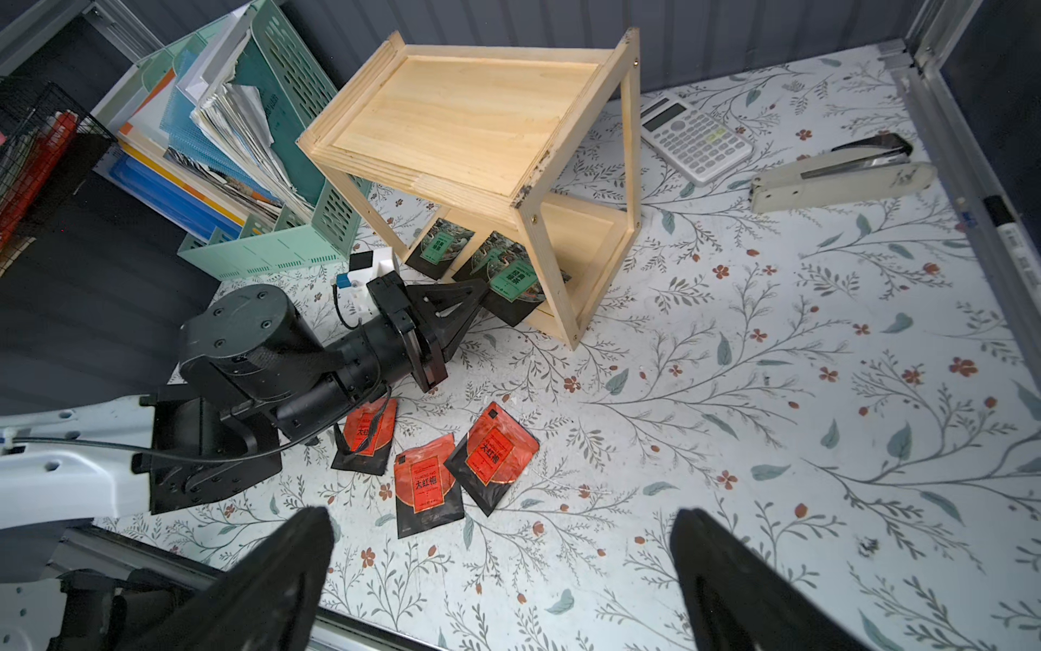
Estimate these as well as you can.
the stapler at (865, 170) width (real) (cm) = 5.8
depth at the stapler at (865, 170) (cm) = 38.5
more distant of the red-orange label at (493, 451) / the calculator = calculator
